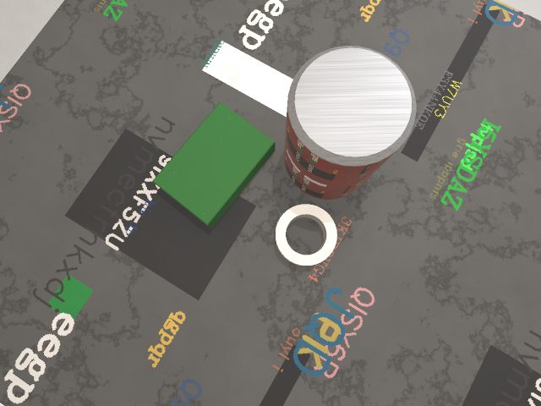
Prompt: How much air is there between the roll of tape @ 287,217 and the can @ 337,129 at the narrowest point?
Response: ~0.9 centimeters

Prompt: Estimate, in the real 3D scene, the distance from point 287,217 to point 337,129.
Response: ~10.1 centimeters

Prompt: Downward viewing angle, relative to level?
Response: ~80 degrees

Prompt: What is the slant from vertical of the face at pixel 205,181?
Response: ~90 degrees

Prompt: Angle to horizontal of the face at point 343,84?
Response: ~0 degrees

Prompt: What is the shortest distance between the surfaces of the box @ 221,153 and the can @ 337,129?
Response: ~0.8 centimeters

